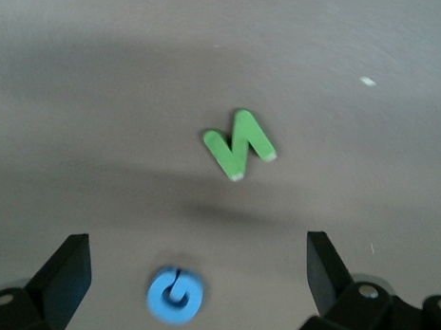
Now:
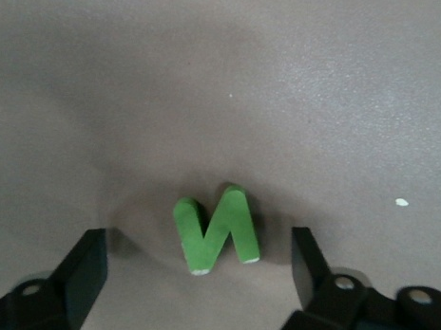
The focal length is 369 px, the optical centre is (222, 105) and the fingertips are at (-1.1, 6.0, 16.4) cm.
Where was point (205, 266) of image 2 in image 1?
[239, 172]
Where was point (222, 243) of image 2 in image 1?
[246, 151]
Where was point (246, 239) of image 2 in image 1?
[261, 142]
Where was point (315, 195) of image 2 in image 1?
[302, 97]
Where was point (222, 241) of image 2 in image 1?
[245, 150]
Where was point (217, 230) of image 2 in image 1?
[239, 144]
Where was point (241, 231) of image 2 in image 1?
[256, 138]
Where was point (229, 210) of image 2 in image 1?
[243, 125]
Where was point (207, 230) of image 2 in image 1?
[232, 146]
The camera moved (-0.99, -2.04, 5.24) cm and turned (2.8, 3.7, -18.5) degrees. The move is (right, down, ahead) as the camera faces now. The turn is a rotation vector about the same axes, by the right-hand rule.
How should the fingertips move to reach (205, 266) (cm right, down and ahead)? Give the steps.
Same point in image 1: (239, 172)
Lens distortion: small
Without the rotation = (239, 172) rotated by (-2.8, -3.7, 18.5) degrees = (190, 189)
Disparity in y = 189 - 266 = -77 px
Pixels from centre = 189 - 105 = 84 px
Depth = (focal length · move down - pixels from centre · move ahead) / disparity = (369 · (-2.04) - 84 · 5.24) / (-77) = (-752.76 - 440.16) / (-77) = -1192.92 / (-77) = 15.5 cm
Right of the camera = (x - centre x) · depth / focal length = (205 - 222) · 15.5 / 369 = -0.7 cm
Down from the camera = (y - centre y) · depth / focal length = (266 - 105) · 15.5 / 369 = 6.8 cm
From the fingertips = (right, down, depth) - fingertips = (-0.7, 6.8, 15.5) - (-1.1, 6.0, 16.4) = (0.4, 0.8, -0.9) cm
Between the fingers? yes
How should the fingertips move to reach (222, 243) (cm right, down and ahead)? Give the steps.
Same point in image 1: (246, 151)
Lens distortion: small
Without the rotation = (246, 151) rotated by (-2.8, -3.7, 18.5) degrees = (204, 171)
Disparity in y = 171 - 243 = -72 px
Pixels from centre = 171 - 105 = 66 px
Depth = (focal length · move down - pixels from centre · move ahead) / disparity = (369 · (-2.04) - 66 · 5.24) / (-72) = (-752.76 - 345.84) / (-72) = -1098.6 / (-72) = 15.3 cm
Right of the camera = (x - centre x) · depth / focal length = (222 - 222) · 15.3 / 369 = 0.0 cm
Down from the camera = (y - centre y) · depth / focal length = (243 - 105) · 15.3 / 369 = 5.7 cm
From the fingertips = (right, down, depth) - fingertips = (0.0, 5.7, 15.3) - (-1.1, 6.0, 16.4) = (1.1, -0.3, -1.1) cm
Between the fingers? yes
